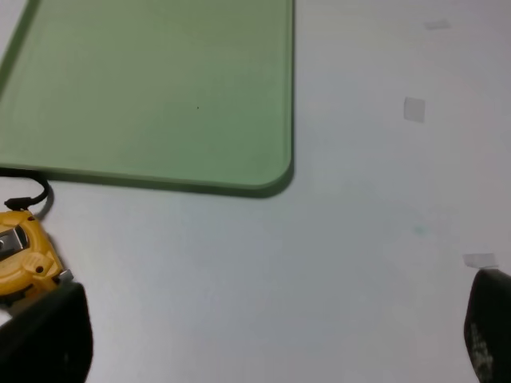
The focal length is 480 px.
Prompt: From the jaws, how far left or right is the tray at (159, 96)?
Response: 0.096 m to the left

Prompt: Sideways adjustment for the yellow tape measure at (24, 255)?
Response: 0.165 m to the left

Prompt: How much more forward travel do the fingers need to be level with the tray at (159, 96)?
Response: ~0.357 m

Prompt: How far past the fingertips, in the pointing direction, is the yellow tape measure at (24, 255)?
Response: ~0.194 m

